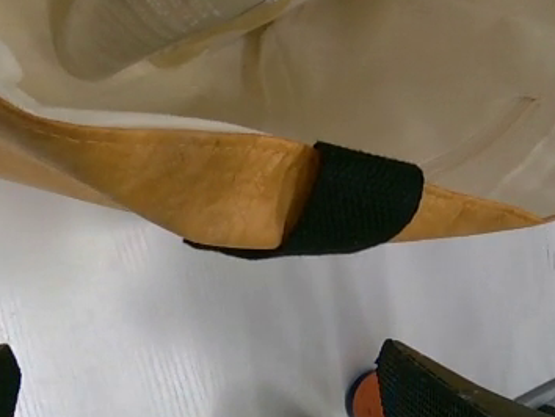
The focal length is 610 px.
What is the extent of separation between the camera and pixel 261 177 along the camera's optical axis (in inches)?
6.73

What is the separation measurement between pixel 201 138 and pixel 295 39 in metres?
0.30

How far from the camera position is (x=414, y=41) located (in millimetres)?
361

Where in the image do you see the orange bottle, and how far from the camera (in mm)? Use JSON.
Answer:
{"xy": [367, 403], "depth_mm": 514}

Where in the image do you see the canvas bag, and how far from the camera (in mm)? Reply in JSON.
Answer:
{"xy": [88, 157], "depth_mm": 134}

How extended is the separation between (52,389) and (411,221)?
303mm

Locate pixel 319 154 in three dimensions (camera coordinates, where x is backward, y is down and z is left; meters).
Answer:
(-0.174, -0.014, -0.011)

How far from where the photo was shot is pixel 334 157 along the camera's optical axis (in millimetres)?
174

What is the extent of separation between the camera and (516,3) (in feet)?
1.03

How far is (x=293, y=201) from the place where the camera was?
0.591 feet

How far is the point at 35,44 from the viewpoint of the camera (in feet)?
1.28

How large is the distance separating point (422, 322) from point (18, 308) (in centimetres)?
36.0

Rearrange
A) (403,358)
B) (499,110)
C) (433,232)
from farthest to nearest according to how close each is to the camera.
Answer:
(499,110), (433,232), (403,358)

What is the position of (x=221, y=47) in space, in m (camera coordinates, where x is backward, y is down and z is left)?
(-0.451, -0.113, 0.041)

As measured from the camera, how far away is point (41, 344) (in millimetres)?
391

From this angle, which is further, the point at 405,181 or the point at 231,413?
the point at 231,413

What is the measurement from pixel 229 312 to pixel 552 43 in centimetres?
27.9

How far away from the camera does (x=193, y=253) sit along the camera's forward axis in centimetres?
45.2

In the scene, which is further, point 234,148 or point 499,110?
point 499,110
